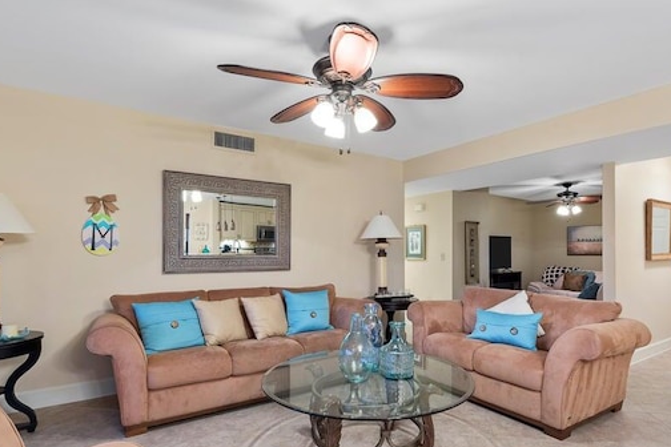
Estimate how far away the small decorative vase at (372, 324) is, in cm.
244.3
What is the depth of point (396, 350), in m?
2.350
